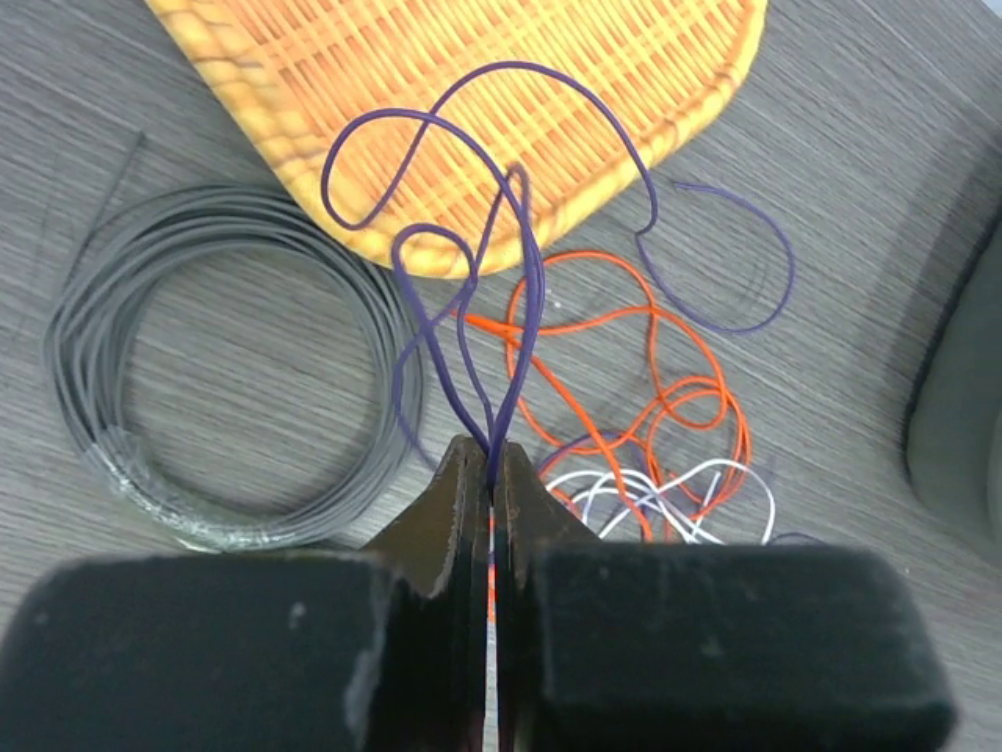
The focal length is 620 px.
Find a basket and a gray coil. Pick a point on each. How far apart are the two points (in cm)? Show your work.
Basket: pixel (293, 66), depth ≈ 19.2 cm
Gray coil: pixel (176, 227), depth ≈ 19.2 cm
Offset across the image ≈ 6.3 cm
Depth offset = 19.2 - 19.2 = 0.0 cm
Distance = √(offset across the image² + depth offset²) = √(6.3² + 0.0²) = 6.3 cm
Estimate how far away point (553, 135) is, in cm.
22.1
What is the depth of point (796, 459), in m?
0.29
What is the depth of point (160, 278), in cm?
19.9
